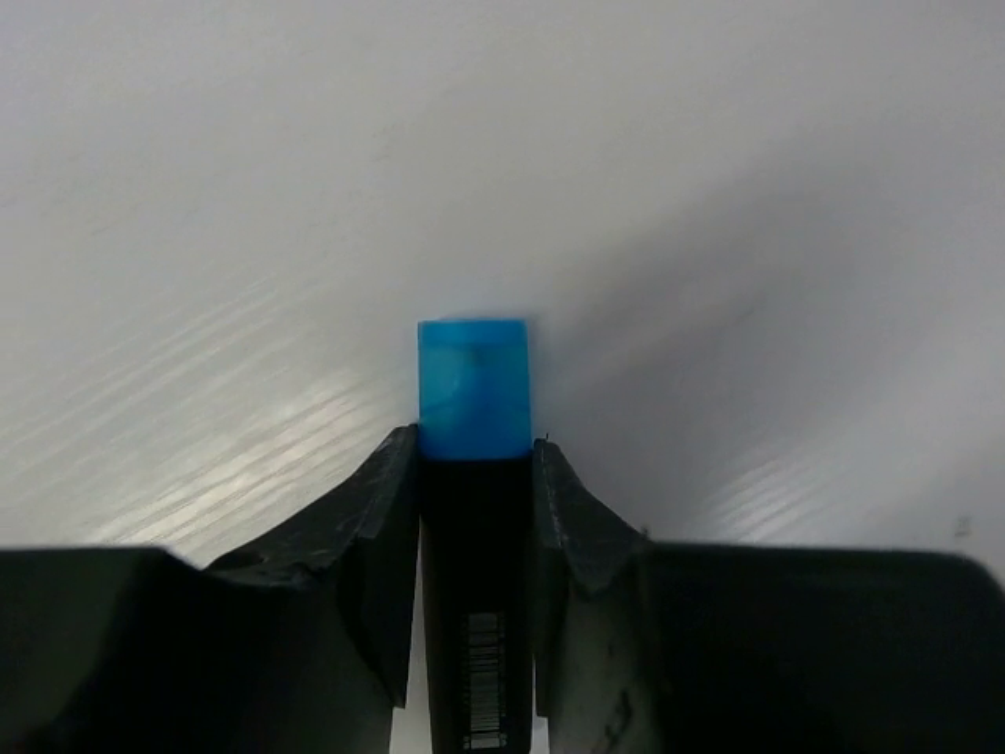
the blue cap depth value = 5.3 in
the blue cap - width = 1.0 in
